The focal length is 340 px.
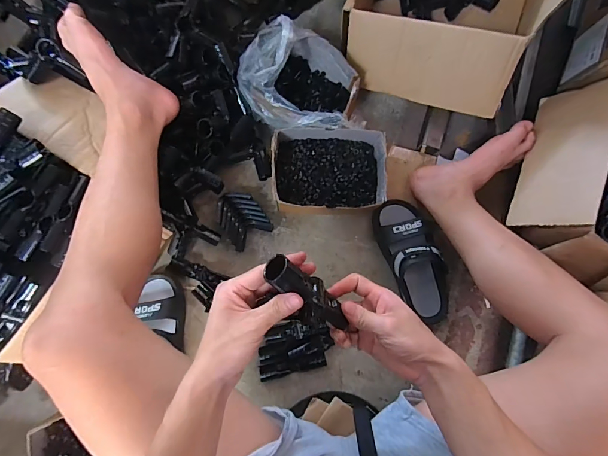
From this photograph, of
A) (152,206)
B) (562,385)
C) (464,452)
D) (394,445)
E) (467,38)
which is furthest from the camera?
(467,38)

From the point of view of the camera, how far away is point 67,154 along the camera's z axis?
577 millimetres

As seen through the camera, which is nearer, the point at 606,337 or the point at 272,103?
the point at 606,337

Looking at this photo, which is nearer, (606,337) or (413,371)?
(413,371)

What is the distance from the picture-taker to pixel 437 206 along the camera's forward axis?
0.653 metres

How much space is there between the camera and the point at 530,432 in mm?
405

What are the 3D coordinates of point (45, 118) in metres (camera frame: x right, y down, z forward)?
(-0.444, -0.188, 0.592)

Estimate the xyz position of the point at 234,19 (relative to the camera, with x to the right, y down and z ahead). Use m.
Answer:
(-0.152, -0.458, 0.757)

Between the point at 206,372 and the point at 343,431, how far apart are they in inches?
12.26

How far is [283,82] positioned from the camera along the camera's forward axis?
725 mm

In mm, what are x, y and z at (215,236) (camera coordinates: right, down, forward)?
(-173, 17, 672)

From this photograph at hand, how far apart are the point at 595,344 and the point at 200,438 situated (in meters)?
0.470

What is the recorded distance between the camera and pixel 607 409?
0.394 m

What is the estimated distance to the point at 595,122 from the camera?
0.562 meters

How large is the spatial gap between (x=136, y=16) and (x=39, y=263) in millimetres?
493

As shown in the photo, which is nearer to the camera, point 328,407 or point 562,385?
point 562,385

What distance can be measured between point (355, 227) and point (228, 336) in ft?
1.436

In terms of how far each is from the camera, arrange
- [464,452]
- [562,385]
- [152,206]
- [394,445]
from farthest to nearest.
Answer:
[152,206], [394,445], [562,385], [464,452]

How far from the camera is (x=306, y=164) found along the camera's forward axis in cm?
68.1

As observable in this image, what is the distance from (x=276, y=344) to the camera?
0.668m

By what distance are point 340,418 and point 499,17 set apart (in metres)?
0.849

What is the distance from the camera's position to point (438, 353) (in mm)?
369

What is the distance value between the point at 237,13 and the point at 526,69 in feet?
2.180
